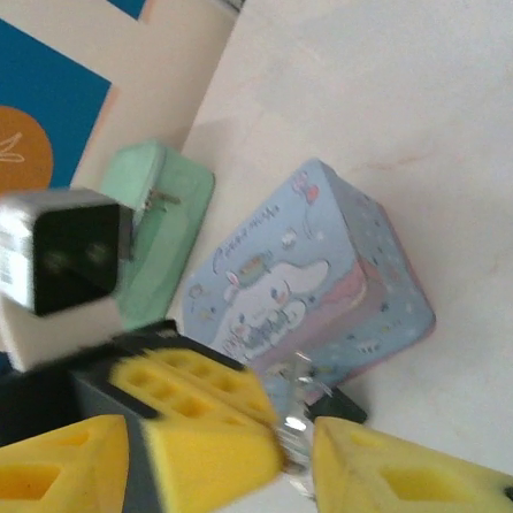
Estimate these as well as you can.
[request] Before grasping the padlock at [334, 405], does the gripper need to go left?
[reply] No.
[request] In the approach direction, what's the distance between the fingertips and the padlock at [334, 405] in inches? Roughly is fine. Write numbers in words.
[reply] Six inches.
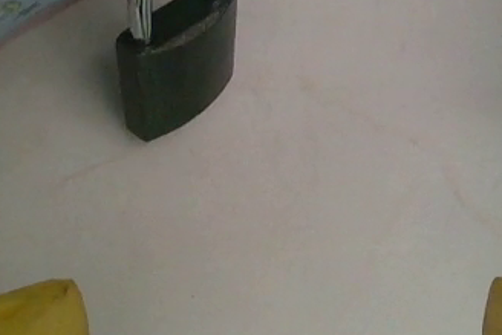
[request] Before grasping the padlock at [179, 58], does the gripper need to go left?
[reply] Yes.
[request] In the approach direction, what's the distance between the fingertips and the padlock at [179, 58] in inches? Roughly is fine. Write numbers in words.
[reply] Two inches.
